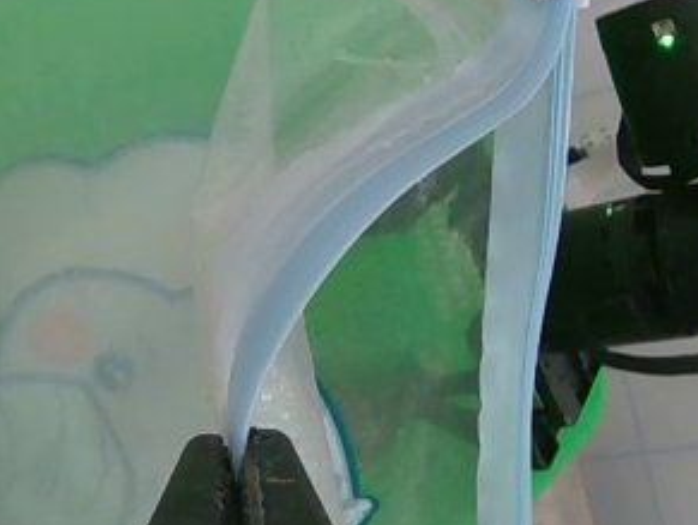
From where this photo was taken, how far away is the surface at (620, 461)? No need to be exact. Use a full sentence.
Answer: Measured from the camera, the surface at (620, 461) is 78 centimetres away.
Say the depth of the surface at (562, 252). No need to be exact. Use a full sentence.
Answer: Relative to the camera, the surface at (562, 252) sits at a depth of 37 centimetres.
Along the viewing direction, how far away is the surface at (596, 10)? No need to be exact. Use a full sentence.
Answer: From the look of it, the surface at (596, 10) is 76 centimetres from the camera.
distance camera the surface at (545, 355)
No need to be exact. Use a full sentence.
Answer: In camera coordinates, the surface at (545, 355) has a depth of 39 centimetres.
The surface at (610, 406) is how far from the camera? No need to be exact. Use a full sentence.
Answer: Looking through the camera, the surface at (610, 406) is about 78 centimetres away.
